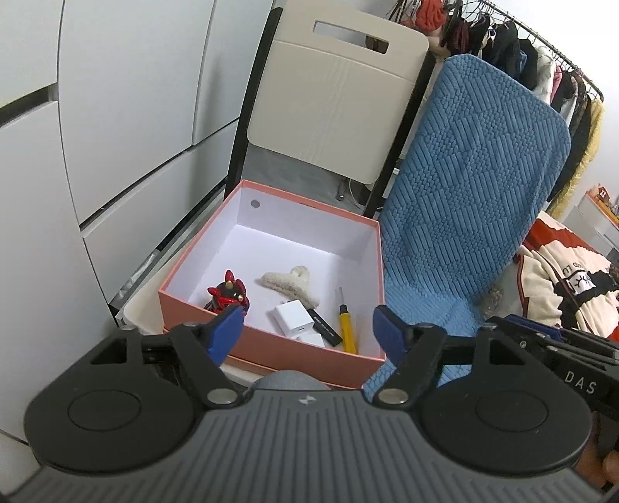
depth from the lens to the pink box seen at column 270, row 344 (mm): 341
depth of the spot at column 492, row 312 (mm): 626
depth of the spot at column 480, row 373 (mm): 62
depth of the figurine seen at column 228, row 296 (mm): 405
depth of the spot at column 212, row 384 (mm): 64
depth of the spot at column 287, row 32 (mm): 489
